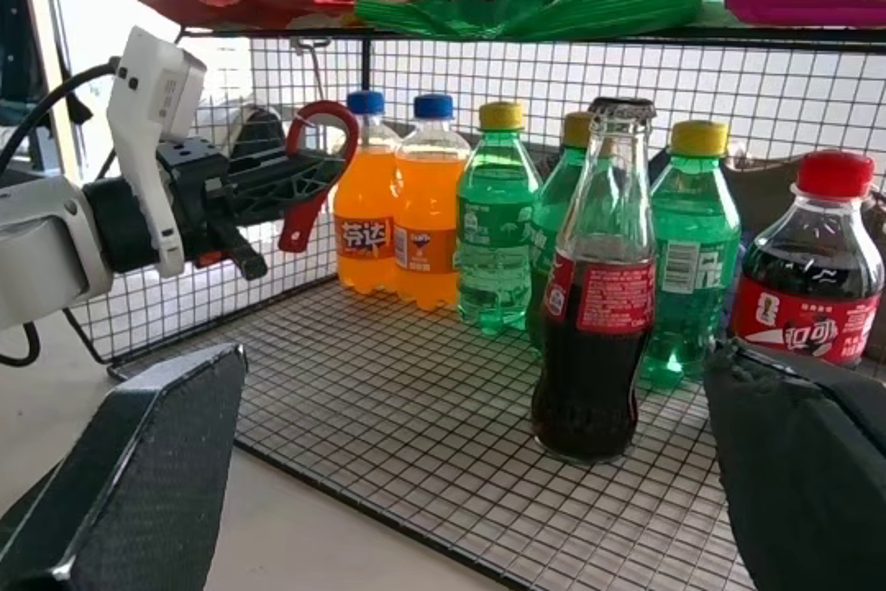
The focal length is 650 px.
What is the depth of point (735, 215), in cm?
35.9
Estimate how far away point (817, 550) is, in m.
0.071
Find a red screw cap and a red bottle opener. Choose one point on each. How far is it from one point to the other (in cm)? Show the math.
Red screw cap: pixel (835, 174), depth ≈ 28.8 cm
Red bottle opener: pixel (299, 225), depth ≈ 38.0 cm
Offset in the image plane ≈ 25.8 cm
Depth offset = 38.0 - 28.8 = 9.2 cm
Total distance = √(offset in the image plane² + depth offset²) = √(25.8² + 9.2²) = 27.4 cm
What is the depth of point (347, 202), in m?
0.512
